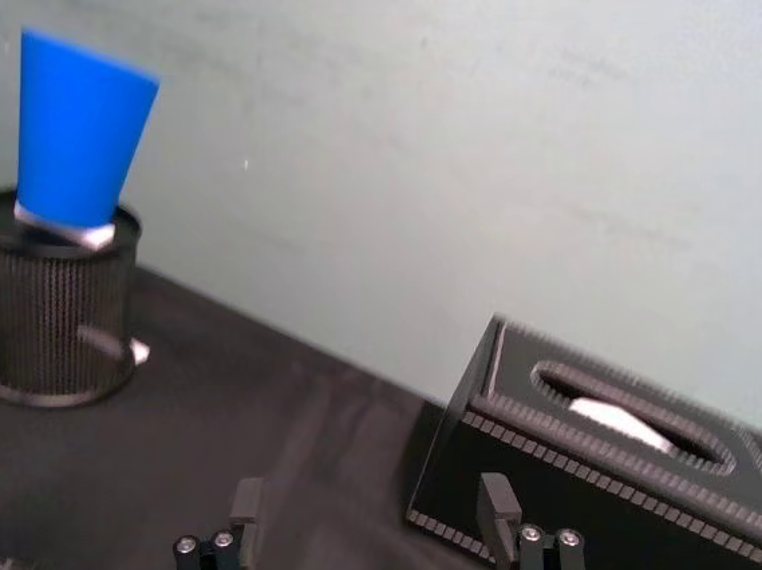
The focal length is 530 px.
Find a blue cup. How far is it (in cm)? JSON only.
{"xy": [81, 126], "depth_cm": 24.0}
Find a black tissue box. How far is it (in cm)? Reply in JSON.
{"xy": [601, 454], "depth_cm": 25.1}
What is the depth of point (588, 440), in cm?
25.7
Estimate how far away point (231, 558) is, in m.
0.135
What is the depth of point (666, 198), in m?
0.587
